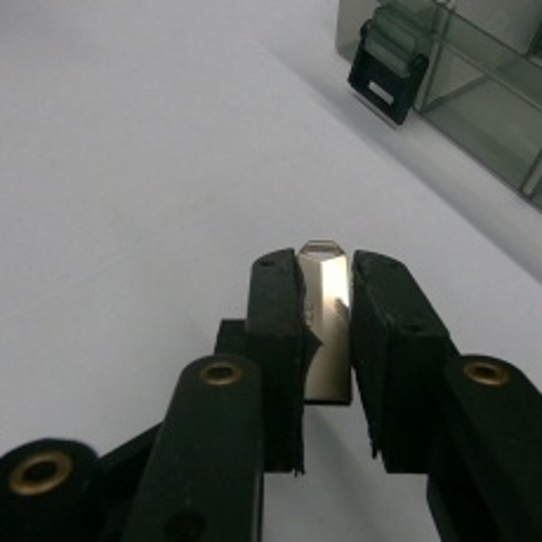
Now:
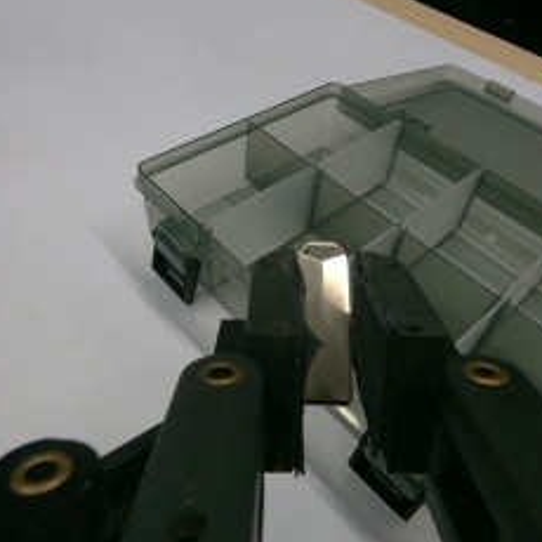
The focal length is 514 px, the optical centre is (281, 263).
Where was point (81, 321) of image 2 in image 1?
[268, 139]
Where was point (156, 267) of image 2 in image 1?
[354, 81]
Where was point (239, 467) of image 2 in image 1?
on the gripper
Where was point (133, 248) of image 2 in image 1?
[316, 66]
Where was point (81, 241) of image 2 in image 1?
[254, 56]
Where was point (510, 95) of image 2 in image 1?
out of view
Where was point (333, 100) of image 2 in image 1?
out of view
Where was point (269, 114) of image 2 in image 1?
out of view
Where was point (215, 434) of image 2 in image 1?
on the gripper
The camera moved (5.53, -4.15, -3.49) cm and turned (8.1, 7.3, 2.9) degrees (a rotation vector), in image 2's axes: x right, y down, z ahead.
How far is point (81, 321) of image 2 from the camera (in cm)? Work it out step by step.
In image 1: (268, 139)
Lens distortion: small
With the camera's turn undone = (268, 139) rotated by (-8.1, -7.3, -2.9) degrees = (199, 215)
Parallax in x = 199 - 81 = 118 px
Pixels from centre = 199 - 281 = -82 px
Depth = (focal length · move right - pixels from centre · move ahead) / parallax = (514 · 5.53 - (-82) · (-3.49)) / 118 = (2842.42 - 286.18) / 118 = 2556.24 / 118 = 21.7 cm
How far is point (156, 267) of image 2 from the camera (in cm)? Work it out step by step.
In image 1: (354, 81)
Lens distortion: small
With the camera's turn undone = (354, 81) rotated by (-8.1, -7.3, -2.9) degrees = (279, 159)
Parallax in x = 279 - 156 = 123 px
Pixels from centre = 279 - 281 = -2 px
Depth = (focal length · move right - pixels from centre · move ahead) / parallax = (514 · 5.53 - (-2) · (-3.49)) / 123 = (2842.42 - 6.98) / 123 = 2835.44 / 123 = 23.1 cm
